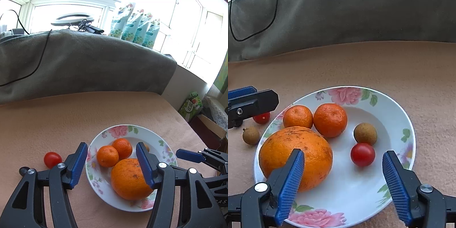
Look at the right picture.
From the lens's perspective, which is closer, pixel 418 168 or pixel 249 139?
pixel 418 168

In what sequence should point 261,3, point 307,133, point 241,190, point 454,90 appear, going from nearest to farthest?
1. point 307,133
2. point 241,190
3. point 454,90
4. point 261,3

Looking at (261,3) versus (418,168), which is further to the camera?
(261,3)

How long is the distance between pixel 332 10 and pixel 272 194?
0.320 meters

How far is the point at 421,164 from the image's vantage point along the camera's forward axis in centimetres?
16.8

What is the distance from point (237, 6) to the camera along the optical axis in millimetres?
311

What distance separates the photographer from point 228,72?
462mm

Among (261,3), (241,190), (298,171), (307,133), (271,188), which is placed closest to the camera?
(271,188)

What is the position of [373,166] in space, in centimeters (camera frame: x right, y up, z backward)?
(3.2, -5.4, -17.5)

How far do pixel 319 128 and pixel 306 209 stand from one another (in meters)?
0.094

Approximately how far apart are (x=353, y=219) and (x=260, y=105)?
0.120 metres

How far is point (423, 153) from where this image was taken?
0.580ft

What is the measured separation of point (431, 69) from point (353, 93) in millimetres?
145

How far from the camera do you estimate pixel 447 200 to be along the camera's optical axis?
0.068m

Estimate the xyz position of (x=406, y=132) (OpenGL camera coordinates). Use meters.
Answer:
(0.064, -0.019, -0.169)

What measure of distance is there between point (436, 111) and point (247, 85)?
1.275 ft

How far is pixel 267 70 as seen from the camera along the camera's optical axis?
0.389 m

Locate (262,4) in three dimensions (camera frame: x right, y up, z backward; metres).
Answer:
(-0.177, 0.241, -0.309)

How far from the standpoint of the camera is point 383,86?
0.264 m

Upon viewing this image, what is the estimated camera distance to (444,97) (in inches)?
8.74

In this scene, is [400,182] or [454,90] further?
[454,90]

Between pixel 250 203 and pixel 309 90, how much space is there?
251 mm

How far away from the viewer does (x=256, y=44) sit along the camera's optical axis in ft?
1.311
